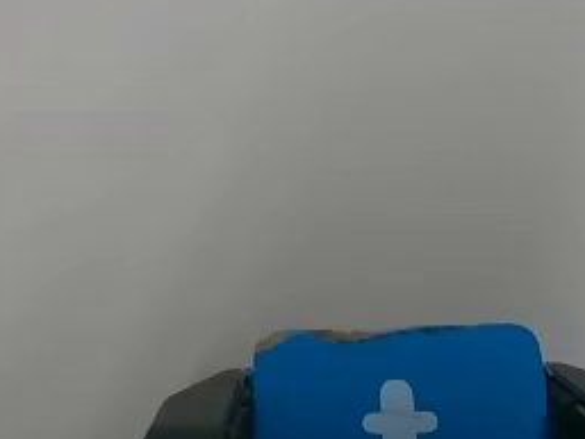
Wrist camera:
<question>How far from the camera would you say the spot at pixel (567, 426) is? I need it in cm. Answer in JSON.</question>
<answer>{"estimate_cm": 8.3}</answer>
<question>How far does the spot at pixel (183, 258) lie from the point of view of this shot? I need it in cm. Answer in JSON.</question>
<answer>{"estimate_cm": 12.0}</answer>
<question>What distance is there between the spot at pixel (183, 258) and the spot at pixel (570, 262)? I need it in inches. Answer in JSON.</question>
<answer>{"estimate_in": 2.0}</answer>
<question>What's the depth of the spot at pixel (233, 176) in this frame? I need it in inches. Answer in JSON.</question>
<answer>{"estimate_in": 5.1}</answer>
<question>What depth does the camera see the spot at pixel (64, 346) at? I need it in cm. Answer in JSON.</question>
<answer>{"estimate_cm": 11.0}</answer>
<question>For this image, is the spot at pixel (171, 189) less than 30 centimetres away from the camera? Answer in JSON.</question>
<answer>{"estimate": true}</answer>
